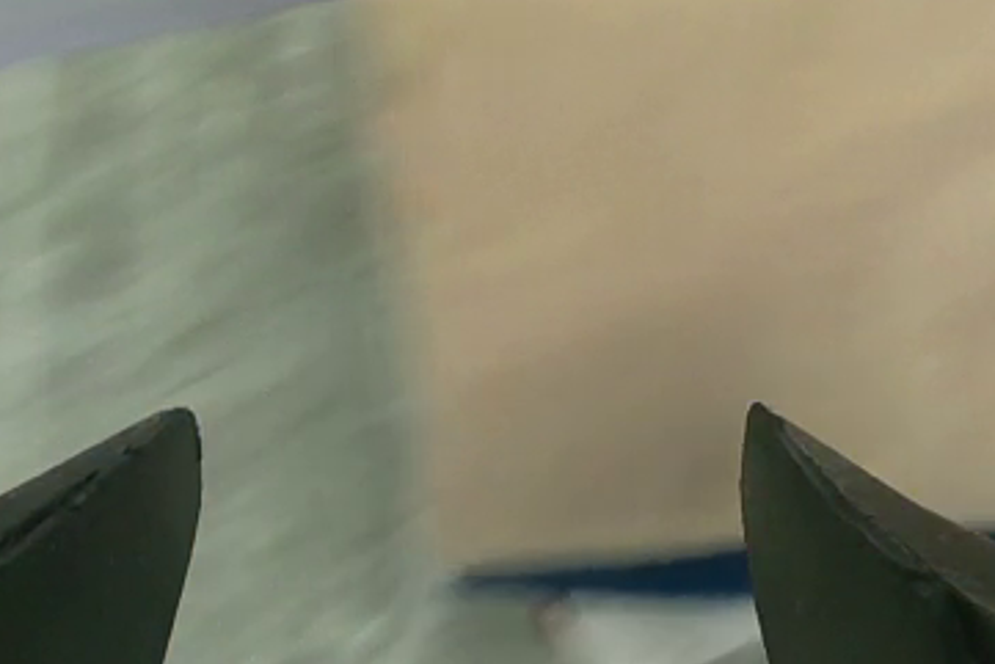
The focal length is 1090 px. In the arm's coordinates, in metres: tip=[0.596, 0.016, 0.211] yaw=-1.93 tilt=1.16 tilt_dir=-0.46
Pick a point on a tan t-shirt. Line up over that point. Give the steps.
Tan t-shirt: at (814, 174)
Where the gripper would land: (349, 532)
Error right in the picture: about 0.103 m
Error up in the picture: about 0.081 m
Picture right, in the arm's axes = (cos(yaw), sin(yaw)) = (cos(-1.93), sin(-1.93)) = (-0.352, -0.936)
Picture up, in the arm's axes = (-sin(yaw), cos(yaw)) = (0.936, -0.352)
Move = error right * picture right + error up * picture up = 0.103 * (-0.352, -0.936) + 0.081 * (0.936, -0.352) = (0.040, -0.125) m
Target = tip + move = (0.596, 0.016) + (0.040, -0.125) = (0.636, -0.109) m
Length of the move = sqrt(0.040^2 + (-0.125)^2) = 0.131 m
Lined up before moving (within 0.02 m)? 0.131 >= 0.02, so no
